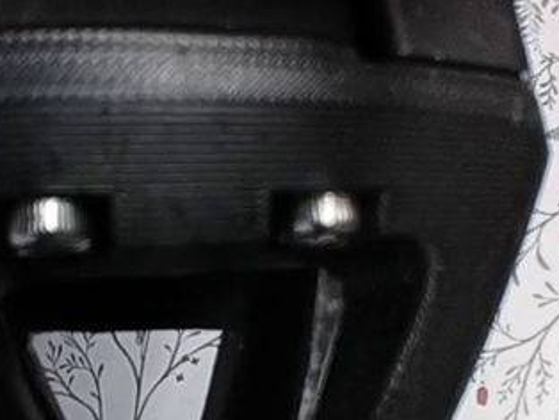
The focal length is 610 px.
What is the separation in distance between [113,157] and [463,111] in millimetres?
29

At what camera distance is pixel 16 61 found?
0.122 ft

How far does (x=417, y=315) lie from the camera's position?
5.2 cm

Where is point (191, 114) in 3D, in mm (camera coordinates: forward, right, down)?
(42, -6, -7)

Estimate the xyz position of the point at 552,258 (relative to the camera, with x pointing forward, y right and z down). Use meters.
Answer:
(0.277, 0.134, 0.021)

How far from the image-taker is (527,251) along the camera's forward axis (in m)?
0.282

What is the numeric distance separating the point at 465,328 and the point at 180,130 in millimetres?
31

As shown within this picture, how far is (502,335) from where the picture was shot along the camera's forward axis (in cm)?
26.1

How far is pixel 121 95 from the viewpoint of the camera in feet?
0.131

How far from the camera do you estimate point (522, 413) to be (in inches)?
9.46

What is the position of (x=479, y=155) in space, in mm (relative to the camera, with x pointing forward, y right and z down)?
(51, 17, -5)

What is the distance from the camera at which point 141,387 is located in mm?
270

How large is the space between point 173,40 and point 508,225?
0.109ft

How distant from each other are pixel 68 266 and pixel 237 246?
1.3 cm

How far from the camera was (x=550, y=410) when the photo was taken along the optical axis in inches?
9.41

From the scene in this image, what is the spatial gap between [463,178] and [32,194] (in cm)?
3.5

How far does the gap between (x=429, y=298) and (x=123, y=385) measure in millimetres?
248

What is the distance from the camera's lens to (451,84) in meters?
0.050
